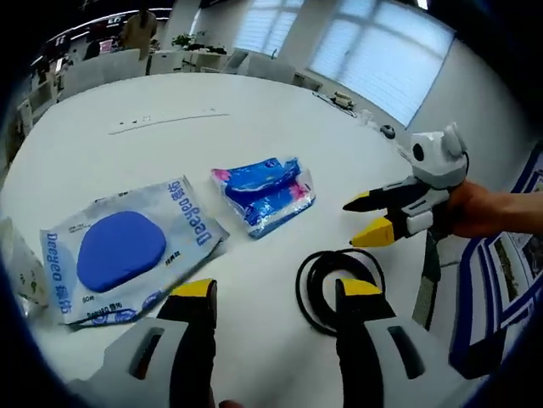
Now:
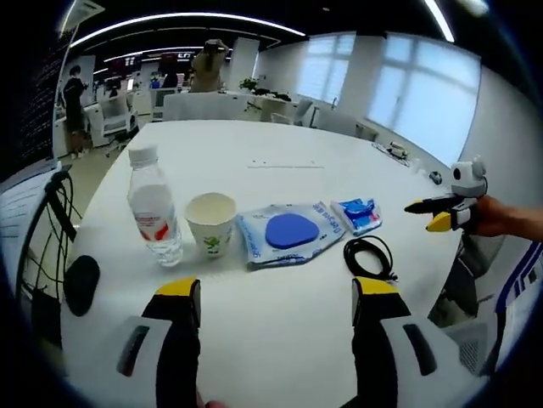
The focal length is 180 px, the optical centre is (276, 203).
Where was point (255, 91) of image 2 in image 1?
[188, 47]
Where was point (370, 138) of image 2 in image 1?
[311, 88]
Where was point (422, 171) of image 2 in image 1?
[371, 123]
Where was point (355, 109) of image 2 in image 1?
[297, 59]
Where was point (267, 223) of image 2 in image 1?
[82, 242]
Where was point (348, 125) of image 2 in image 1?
[285, 74]
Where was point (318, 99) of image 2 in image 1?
[257, 51]
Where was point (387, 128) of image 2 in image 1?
[332, 80]
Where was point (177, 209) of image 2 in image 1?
out of view
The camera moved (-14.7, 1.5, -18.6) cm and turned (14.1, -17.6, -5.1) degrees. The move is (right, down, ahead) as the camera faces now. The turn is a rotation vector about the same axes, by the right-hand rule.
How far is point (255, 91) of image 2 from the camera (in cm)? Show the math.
In image 1: (188, 47)
Lens distortion: too large to triangulate
Depth by eye ≈ 304.0 cm
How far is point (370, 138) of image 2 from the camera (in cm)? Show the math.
In image 1: (311, 88)
Lens distortion: too large to triangulate
Depth by eye ≈ 224.5 cm
